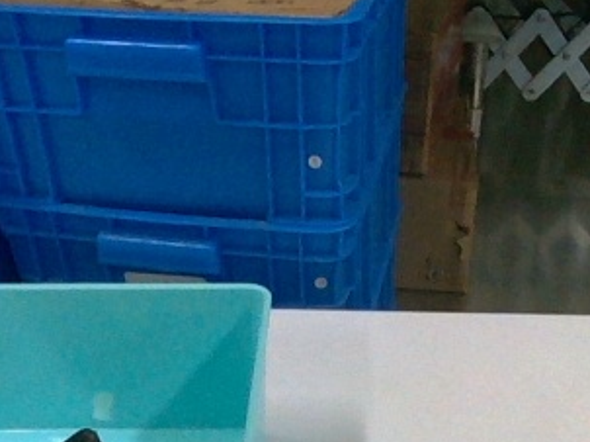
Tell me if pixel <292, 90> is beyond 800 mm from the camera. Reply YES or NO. NO
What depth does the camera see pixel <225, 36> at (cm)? 57.9 cm
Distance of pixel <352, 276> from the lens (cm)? 67.0 cm
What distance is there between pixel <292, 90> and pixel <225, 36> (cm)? 5.9 cm
